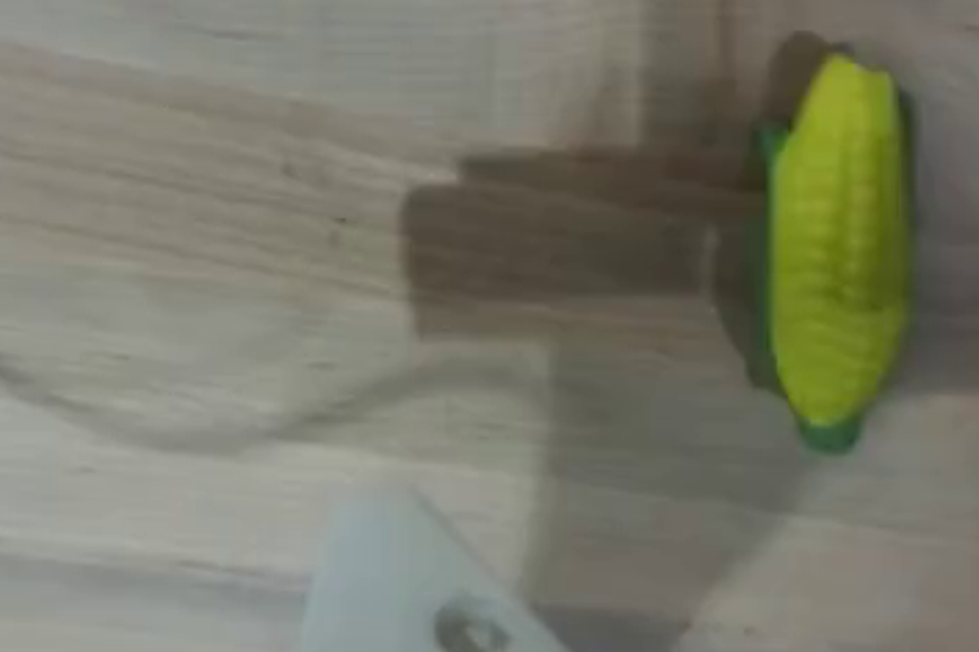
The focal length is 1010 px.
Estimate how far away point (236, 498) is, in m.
0.26
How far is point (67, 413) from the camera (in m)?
0.25
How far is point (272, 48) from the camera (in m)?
0.23
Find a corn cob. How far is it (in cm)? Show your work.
Position in the image: (839, 241)
Edges: (768, 251), (912, 257)
Apparent size = √((912 − 768)² + (257 − 251)²) = 144 px
Actual size ≈ 3.1 cm
Depth = focal length × actual size ÷ apparent size = 1010 × 3.1 ÷ 144 = 21.7 cm
